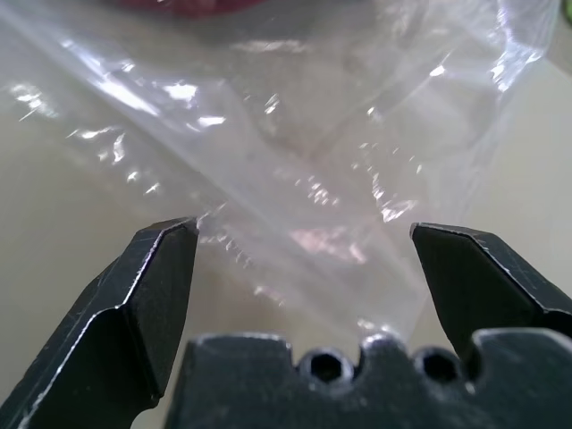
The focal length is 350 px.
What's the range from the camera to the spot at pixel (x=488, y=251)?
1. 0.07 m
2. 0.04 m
1
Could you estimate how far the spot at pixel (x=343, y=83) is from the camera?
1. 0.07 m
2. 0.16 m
2
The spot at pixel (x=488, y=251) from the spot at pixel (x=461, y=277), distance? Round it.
0.01 m.
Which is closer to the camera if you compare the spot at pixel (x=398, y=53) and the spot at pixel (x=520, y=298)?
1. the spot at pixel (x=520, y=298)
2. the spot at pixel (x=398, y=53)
1
